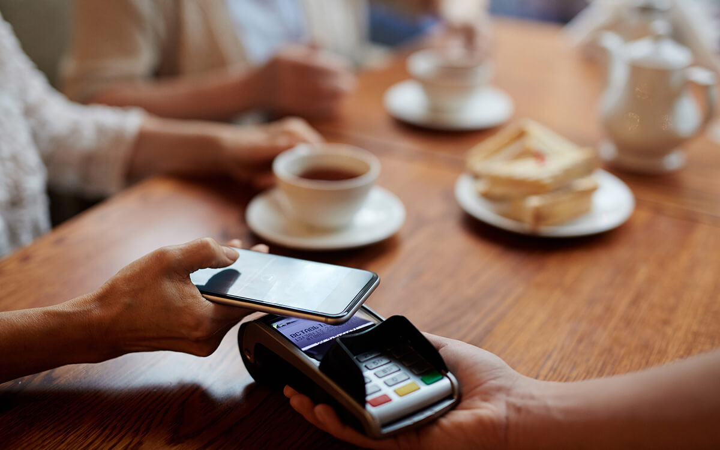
[request] In this picture, how far from the camera is the white plate at (587, 224)?
[reply] 797 mm.
[request] Estimate how far from the lens the coffee cup at (324, 182) is.
[reply] 797 mm.
[request] Which would the camera see as farther away: the card payment terminal or the bread slice at (528, 161)?
[reply] The bread slice.
[request] How far is the smartphone from me, looking through this camera?
[reply] 606 mm.
[request] What is the distance between the camera and the point at (0, 267)?
[reply] 711 mm.
